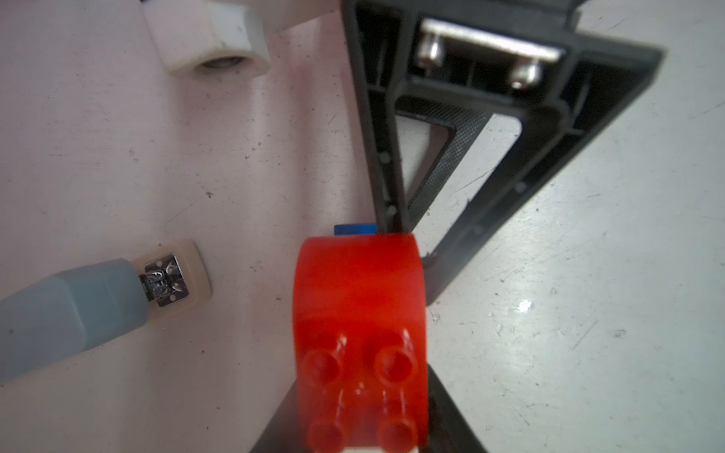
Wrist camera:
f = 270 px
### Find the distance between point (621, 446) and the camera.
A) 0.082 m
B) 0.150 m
B

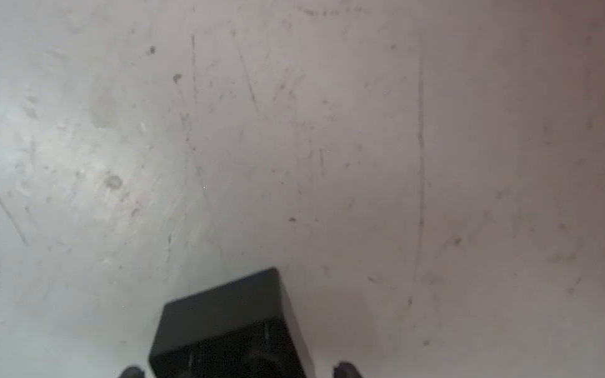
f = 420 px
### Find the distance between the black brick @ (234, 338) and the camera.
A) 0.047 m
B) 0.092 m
B

